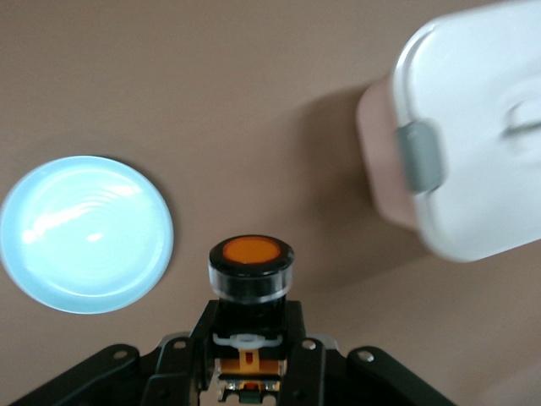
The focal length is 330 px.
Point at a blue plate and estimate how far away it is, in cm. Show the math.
Location: (87, 224)
Opposite edges: (86, 156), (86, 313)
Span in pixels = 313 − 156 = 157 px
Real span ≈ 18.4 cm
Distance = focal length × real span / span in pixels = 330 × 18.4 / 157 = 38.7 cm
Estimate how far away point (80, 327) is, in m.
0.401
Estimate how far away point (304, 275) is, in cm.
45.2
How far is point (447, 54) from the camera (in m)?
0.299
